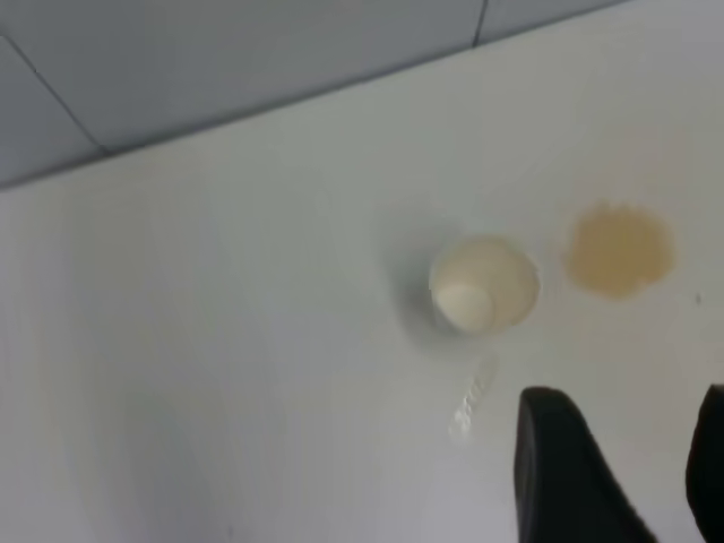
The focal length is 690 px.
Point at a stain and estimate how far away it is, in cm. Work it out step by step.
Position in the image: (617, 250)
Edges: (573, 239), (674, 266)
Size in the image = √((674 - 573)² + (266 - 239)²) = 105 px
Real size ≈ 9.9 cm
Distance from the camera = focal length · real size / size in the image = 690 · 9.9 / 105 = 65.1 cm
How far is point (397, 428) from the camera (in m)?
0.63
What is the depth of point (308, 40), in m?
0.64
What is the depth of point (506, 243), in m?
0.60
